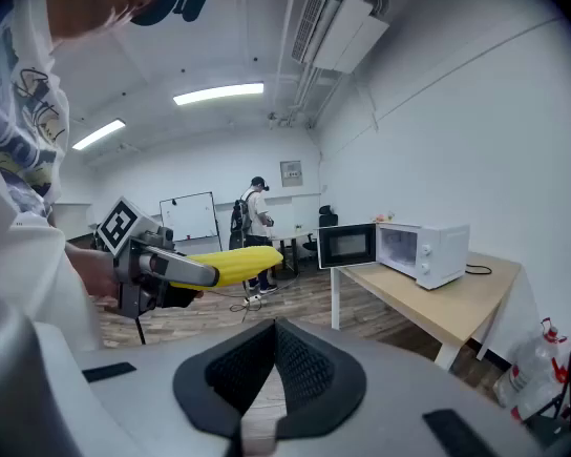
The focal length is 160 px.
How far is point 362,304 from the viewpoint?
1.645 m

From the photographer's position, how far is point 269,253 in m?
0.211

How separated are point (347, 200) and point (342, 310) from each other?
1803 millimetres

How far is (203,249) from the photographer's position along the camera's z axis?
310.2 centimetres

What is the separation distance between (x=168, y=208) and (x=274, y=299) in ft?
9.450

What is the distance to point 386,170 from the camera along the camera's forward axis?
1684 millimetres

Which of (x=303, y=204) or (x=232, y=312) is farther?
(x=303, y=204)

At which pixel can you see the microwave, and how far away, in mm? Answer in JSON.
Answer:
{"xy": [423, 251], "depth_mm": 518}

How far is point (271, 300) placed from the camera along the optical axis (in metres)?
1.943

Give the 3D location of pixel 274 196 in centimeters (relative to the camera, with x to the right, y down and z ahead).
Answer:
(-23.7, -69.0, 343.0)

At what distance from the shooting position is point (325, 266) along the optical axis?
90.5cm

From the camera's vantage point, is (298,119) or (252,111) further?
(298,119)

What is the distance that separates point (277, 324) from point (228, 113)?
3636mm

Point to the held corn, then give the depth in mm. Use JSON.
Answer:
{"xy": [233, 265], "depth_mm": 192}

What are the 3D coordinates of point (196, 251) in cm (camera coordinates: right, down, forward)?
(-190.1, 47.9, 307.9)

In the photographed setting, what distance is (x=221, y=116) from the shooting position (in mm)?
2670

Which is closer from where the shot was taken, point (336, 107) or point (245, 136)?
point (336, 107)

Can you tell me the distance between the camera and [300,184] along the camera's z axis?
3525mm

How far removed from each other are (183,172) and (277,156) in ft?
6.911
